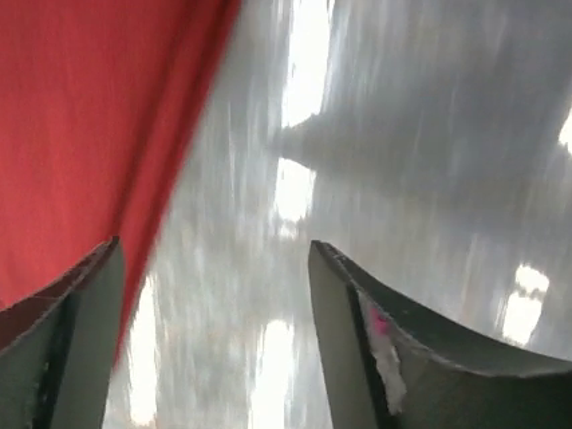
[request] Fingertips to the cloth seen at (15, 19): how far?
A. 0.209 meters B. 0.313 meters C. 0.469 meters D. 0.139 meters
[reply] D.
